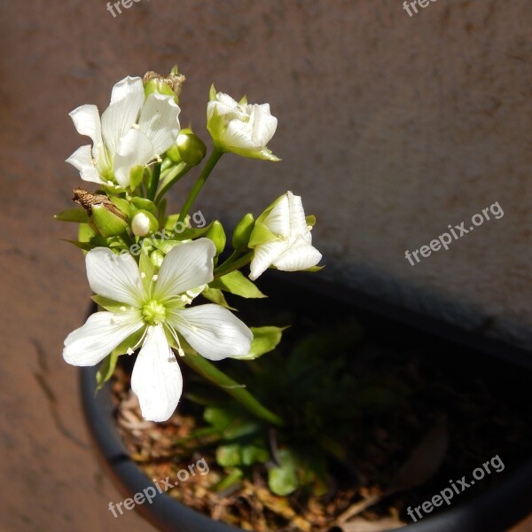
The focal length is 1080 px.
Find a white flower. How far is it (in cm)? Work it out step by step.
Position in the image: (156, 320)
Opposite edges: (89, 316), (252, 340)
Size in pixels = √((252 - 89)² + (340 - 316)²) = 165 px
Actual size ≈ 2.0 cm
Depth = focal length × actual size / size in pixels = 1080 × 2.0 / 165 = 13.1 cm
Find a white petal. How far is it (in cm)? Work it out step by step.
Position in the image: (157, 377)
Opposite edges: (154, 326), (159, 420)
Size in pixels = √((159 - 154)² + (420 - 326)²) = 94 px
Actual size ≈ 1.2 cm
Depth = focal length × actual size / size in pixels = 1080 × 1.2 / 94 = 13.8 cm
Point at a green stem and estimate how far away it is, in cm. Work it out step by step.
Position in the image: (231, 388)
Opposite edges: (185, 355), (283, 426)
Size in pixels = √((283 - 185)² + (426 - 355)²) = 121 px
Actual size ≈ 1.6 cm
Depth = focal length × actual size / size in pixels = 1080 × 1.6 / 121 = 14.3 cm
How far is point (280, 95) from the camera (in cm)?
17.6
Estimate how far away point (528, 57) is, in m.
0.15
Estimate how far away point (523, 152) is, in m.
0.16
